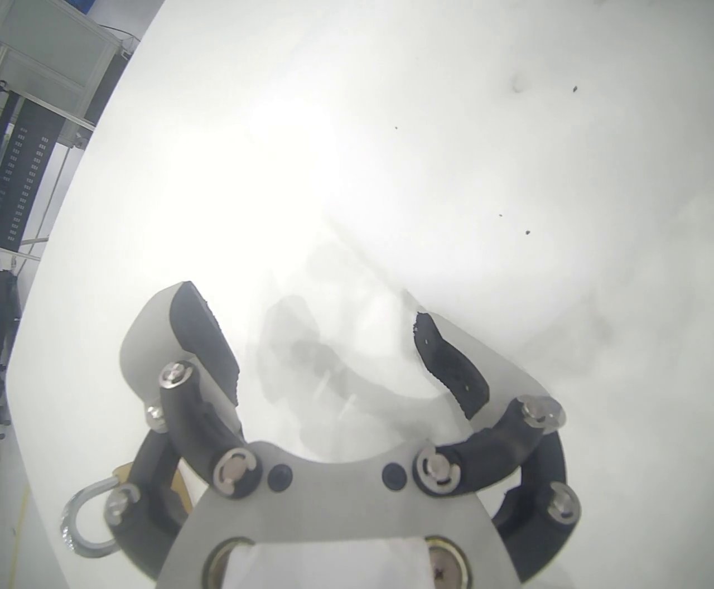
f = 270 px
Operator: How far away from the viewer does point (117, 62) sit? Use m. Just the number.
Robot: 2.04
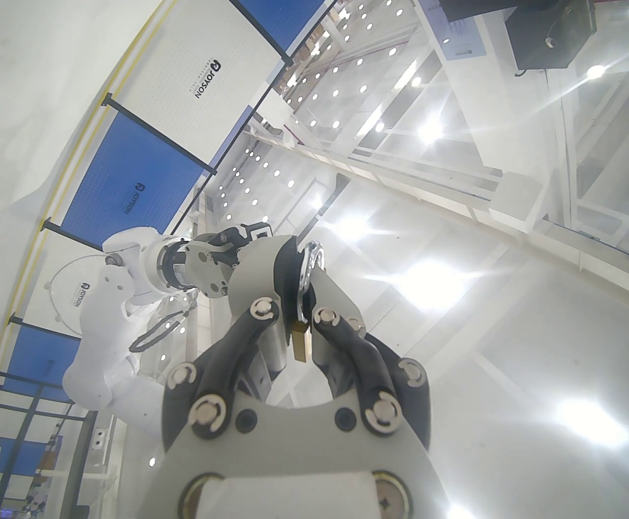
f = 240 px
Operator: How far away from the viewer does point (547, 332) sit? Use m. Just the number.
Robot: 4.32
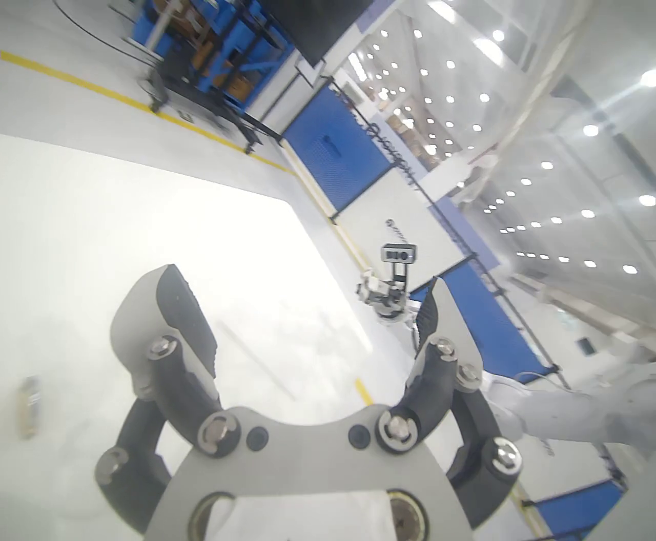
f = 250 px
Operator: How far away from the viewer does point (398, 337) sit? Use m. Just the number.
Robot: 3.19
